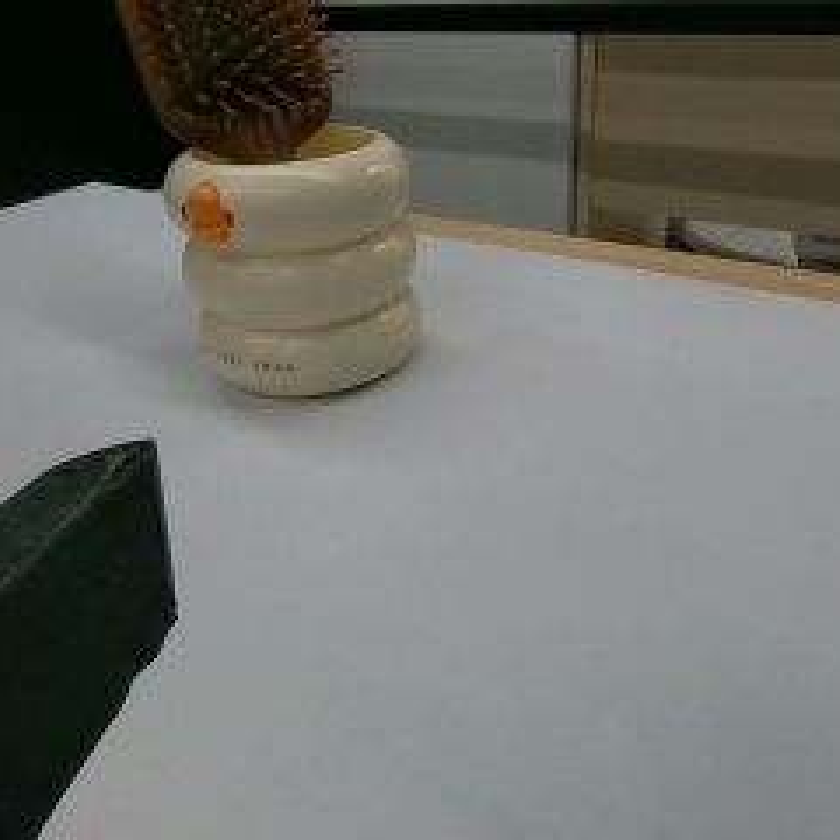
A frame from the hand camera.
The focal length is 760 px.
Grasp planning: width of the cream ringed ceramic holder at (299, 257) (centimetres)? about 9.6 centimetres
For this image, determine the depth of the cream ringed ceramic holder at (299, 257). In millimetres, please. about 299 millimetres
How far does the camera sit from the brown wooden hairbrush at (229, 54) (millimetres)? about 304 millimetres
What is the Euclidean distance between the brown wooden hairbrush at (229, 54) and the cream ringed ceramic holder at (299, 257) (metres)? about 0.088 metres
